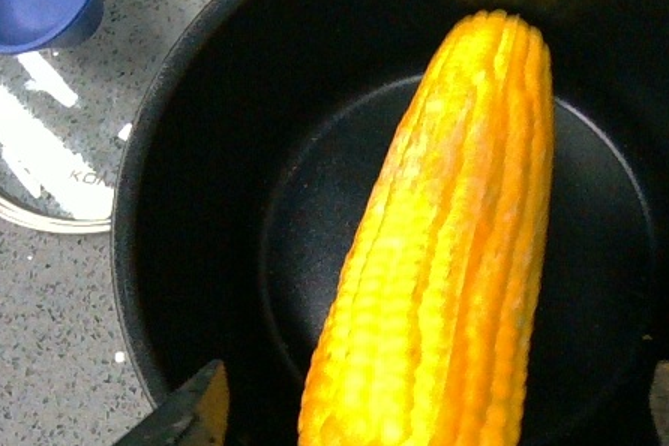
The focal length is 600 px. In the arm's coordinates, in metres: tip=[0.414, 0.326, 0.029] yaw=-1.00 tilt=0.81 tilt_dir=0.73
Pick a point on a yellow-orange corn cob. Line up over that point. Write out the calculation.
Yellow-orange corn cob: pixel (410, 422)
Where the gripper would land: (440, 385)
Offset right in the image ≈ -0.008 m
Offset up in the image ≈ -0.008 m
Image right, in the arm's axes = (cos(yaw), sin(yaw)) = (cos(-1.00), sin(-1.00)) = (0.540, -0.841)
Image up, in the arm's axes = (-sin(yaw), cos(yaw)) = (0.841, 0.540)
Move = offset right * image right + offset up * image up = -0.008 * (0.540, -0.841) + (-0.008) * (0.841, 0.540) = (-0.011, 0.002) m
Target = tip + move = (0.414, 0.326) + (-0.011, 0.002) = (0.403, 0.328) m
Length of the move = sqrt((-0.011)^2 + 0.002^2) = 0.011 m
Lined up already (within 0.02 m)? 0.011 < 0.02, so yes
